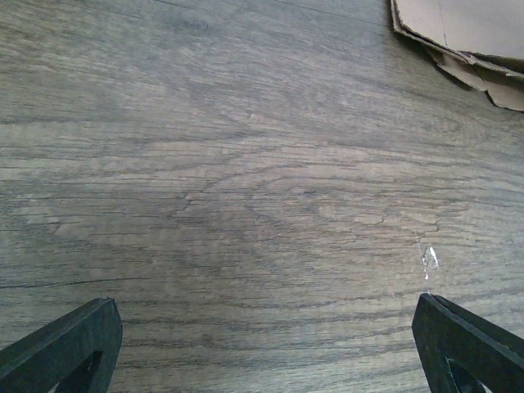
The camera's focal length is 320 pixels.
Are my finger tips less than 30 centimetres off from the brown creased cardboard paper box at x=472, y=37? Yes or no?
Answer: no
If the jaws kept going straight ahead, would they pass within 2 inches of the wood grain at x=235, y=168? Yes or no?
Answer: yes
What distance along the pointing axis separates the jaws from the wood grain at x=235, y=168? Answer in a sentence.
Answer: The forward distance from the fingertips along the gripper's axis to the wood grain at x=235, y=168 is 0.108 metres.
